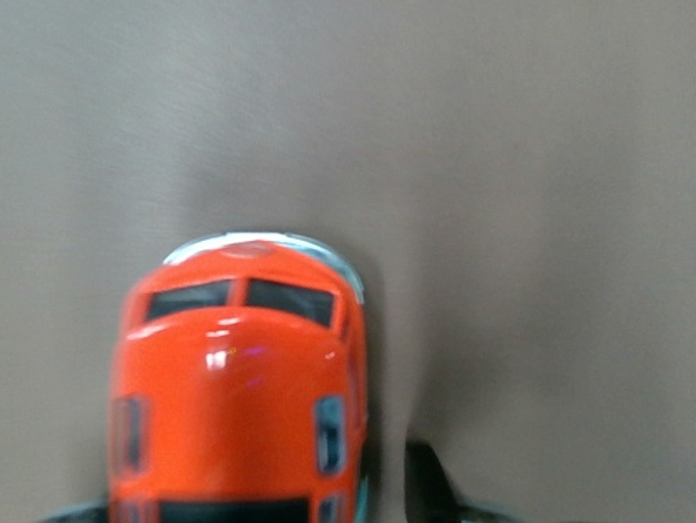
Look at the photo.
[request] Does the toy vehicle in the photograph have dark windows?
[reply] Yes, it does.
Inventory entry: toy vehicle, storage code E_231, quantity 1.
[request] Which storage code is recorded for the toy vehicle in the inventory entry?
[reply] E_231
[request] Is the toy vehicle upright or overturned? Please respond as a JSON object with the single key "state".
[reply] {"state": "upright"}
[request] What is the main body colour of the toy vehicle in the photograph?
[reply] The body of the toy vehicle is orange.
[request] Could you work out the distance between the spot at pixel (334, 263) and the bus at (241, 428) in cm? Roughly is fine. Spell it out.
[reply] six centimetres
